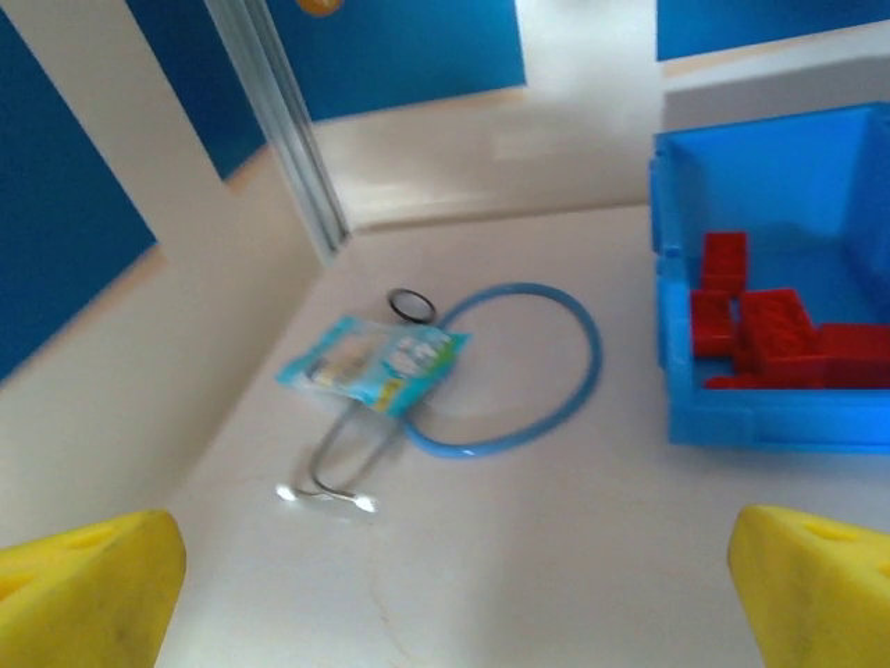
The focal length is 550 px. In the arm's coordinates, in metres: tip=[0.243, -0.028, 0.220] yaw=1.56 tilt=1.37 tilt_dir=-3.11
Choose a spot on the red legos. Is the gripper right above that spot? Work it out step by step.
Red legos: at (765, 327)
Spot straight below the gripper: below the picture
Error right in the picture: about 0.164 m
Error up in the picture: about 0.213 m
Picture right, in the arm's axes = (cos(yaw), sin(yaw)) = (cos(1.56), sin(1.56)) = (0.011, 1.000)
Picture up, in the arm's axes = (-sin(yaw), cos(yaw)) = (-1.000, 0.011)
Move = error right * picture right + error up * picture up = 0.164 * (0.011, 1.000) + 0.213 * (-1.000, 0.011) = (-0.211, 0.166) m
New position = tip + move = (0.243, -0.028) + (-0.211, 0.166) = (0.032, 0.138) m
Length of the move = sqrt((-0.211)^2 + 0.166^2) = 0.268 m
Lined up (within 0.02 m)? 0.268 >= 0.02, so no
